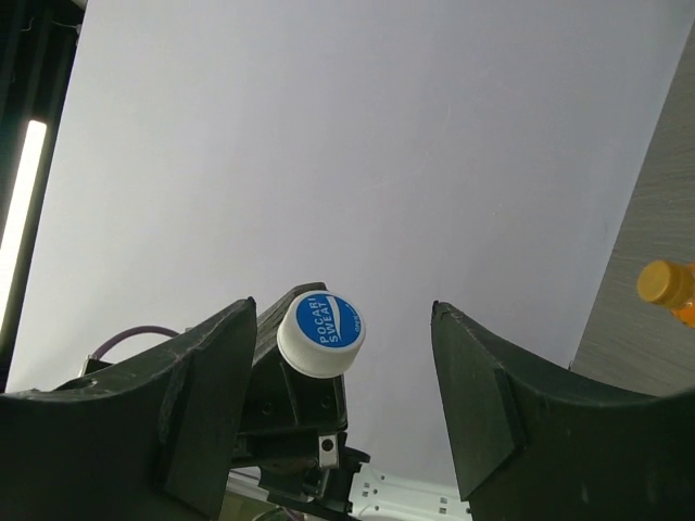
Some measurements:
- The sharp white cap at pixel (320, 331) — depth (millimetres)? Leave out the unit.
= 145
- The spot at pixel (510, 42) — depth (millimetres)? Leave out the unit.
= 686
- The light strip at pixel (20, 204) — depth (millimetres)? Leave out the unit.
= 1859
